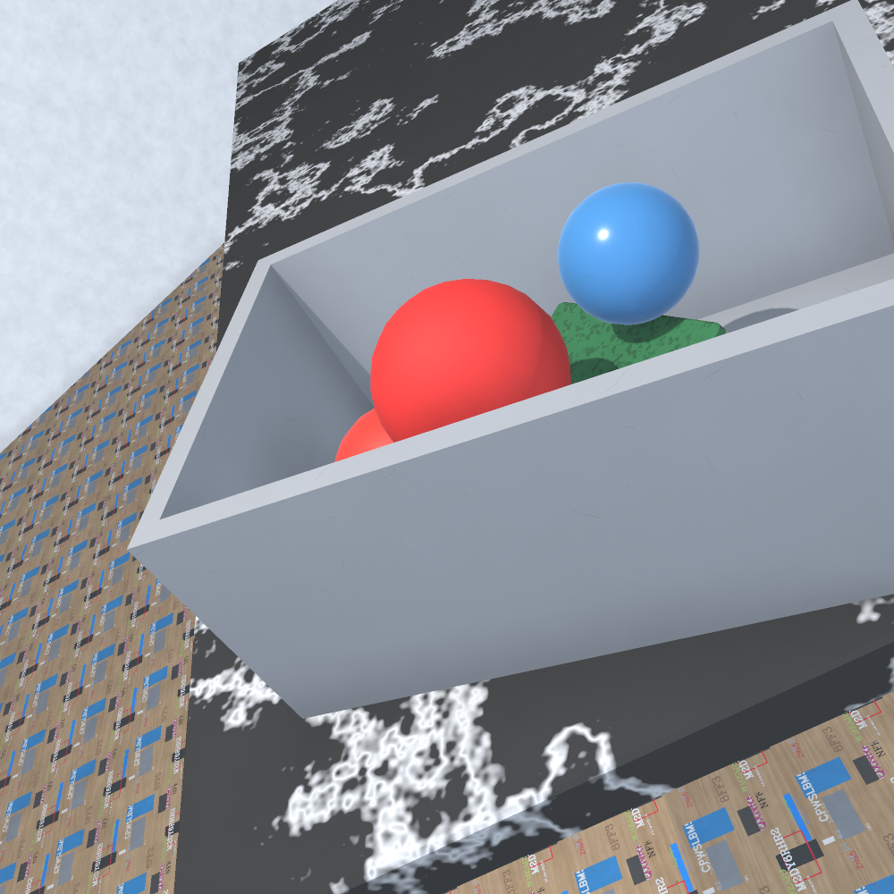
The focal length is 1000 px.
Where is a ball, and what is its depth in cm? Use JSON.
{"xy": [628, 253], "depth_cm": 38.0}
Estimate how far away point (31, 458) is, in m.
3.279
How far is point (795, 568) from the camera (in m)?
0.343
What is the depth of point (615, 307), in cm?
39.3
